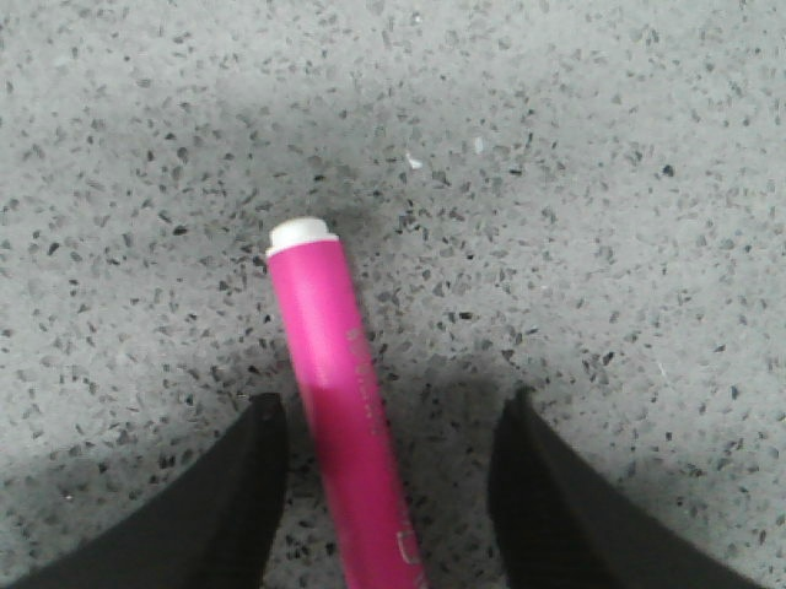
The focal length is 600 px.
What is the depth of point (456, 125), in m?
0.14
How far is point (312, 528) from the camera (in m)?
0.13
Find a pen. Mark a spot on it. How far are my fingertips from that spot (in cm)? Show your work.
Where the fingertips would meet: pixel (391, 442), depth ≈ 11.6 cm
Pen: pixel (334, 406), depth ≈ 11.6 cm
Forward = object depth − fingertip depth = 11.6 − 11.6 = 0.0 cm
Right of the fingertips ≈ -1.1 cm
Down from the fingertips ≈ -0.7 cm
Straight-line distance = √(forward² + right² + down²) = √(0.0² + (-1.1)² + (-0.7)²) = 1.3 cm
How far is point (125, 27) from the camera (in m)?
0.13
